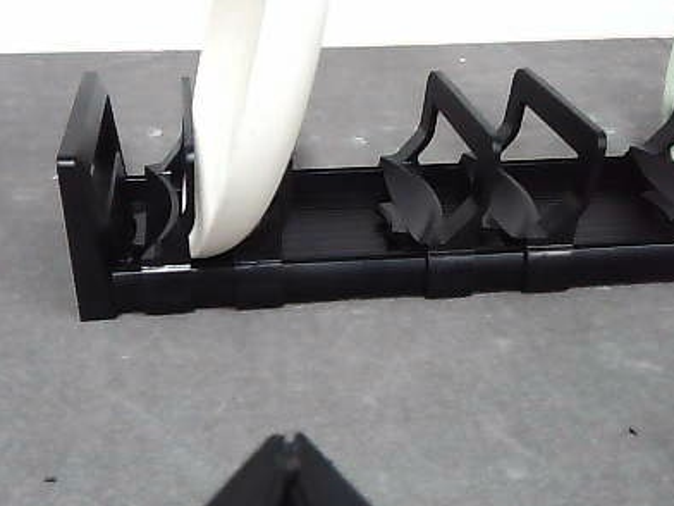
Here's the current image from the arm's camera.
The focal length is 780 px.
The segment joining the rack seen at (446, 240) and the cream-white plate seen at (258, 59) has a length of 15 centimeters.
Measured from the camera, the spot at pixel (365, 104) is 61 centimeters away.
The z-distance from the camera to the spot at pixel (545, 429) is 30 centimeters.
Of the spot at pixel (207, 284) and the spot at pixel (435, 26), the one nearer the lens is the spot at pixel (207, 284).
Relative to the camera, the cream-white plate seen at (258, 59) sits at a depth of 27 centimeters.
